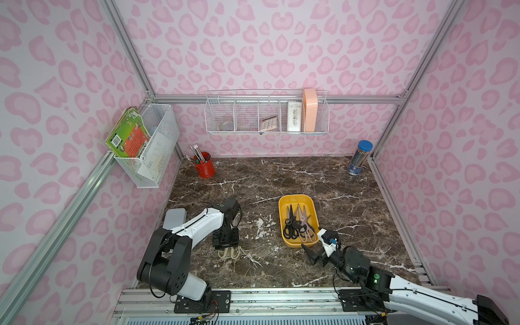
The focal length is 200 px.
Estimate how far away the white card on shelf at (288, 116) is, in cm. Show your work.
Edge pixels: (287, 131), (288, 101)
Actual size ~ 13.6 cm
Size in the image = sqrt((288 - 287)**2 + (131 - 101)**2) = 30 px
Depth = focal length * actual size / size in the image = 200 * 13.6 / 30 = 90.7 cm
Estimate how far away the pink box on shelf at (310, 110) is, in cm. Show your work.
Edge pixels: (310, 89), (310, 132)
Actual size ~ 18.3 cm
Size in the image = 132 - 89 = 43 px
Depth = focal length * actual size / size in the image = 200 * 18.3 / 43 = 85.1 cm
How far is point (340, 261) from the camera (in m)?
0.668
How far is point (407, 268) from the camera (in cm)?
82.4
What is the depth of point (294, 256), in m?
0.858
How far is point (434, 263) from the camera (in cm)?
84.7
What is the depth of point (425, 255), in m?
0.892
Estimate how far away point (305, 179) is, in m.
1.124
